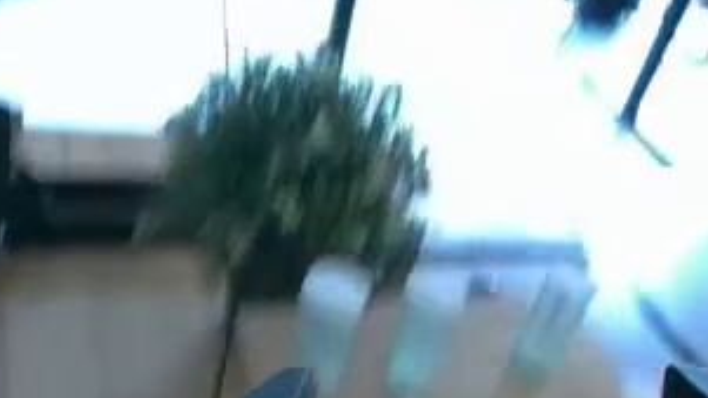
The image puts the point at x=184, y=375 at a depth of 52.8 cm.
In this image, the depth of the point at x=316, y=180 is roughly 44.1 cm.
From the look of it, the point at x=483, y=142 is 269.0 cm from the camera.
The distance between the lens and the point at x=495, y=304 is 41.8 cm.
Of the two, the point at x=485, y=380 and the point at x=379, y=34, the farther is the point at x=379, y=34.
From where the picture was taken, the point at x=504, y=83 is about 316.5 cm away.
